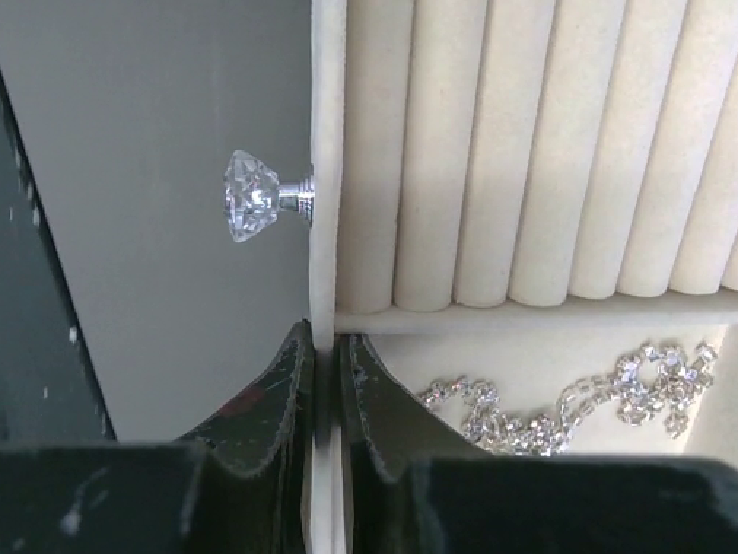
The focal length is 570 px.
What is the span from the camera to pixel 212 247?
0.227m

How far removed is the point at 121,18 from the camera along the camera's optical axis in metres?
0.184

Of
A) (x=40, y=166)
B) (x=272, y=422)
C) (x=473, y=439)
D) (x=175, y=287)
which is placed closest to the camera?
(x=272, y=422)

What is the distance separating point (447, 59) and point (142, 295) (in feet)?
0.542

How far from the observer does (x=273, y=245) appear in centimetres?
23.1

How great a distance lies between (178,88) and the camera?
19.7 centimetres

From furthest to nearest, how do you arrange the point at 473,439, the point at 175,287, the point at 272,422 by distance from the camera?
1. the point at 175,287
2. the point at 473,439
3. the point at 272,422

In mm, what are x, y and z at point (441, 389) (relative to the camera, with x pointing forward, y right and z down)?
(166, 20, 32)

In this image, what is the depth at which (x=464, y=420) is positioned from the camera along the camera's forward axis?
0.565ft

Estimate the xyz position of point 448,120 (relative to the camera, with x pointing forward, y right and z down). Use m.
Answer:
(0.127, 0.018, -0.035)

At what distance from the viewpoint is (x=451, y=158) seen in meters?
0.131

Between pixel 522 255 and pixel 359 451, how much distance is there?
8.8cm

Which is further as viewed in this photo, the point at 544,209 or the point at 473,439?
the point at 473,439

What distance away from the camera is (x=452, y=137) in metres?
0.129

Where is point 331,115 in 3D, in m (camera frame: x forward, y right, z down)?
(0.110, -0.007, -0.031)

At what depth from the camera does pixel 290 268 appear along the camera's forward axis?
237 mm

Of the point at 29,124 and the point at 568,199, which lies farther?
the point at 29,124

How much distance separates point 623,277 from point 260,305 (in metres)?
0.145

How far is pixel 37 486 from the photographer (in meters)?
0.032

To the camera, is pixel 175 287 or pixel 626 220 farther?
pixel 175 287

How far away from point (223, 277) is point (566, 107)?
153mm

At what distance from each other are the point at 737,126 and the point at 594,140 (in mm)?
36

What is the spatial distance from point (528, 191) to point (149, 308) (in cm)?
16.5
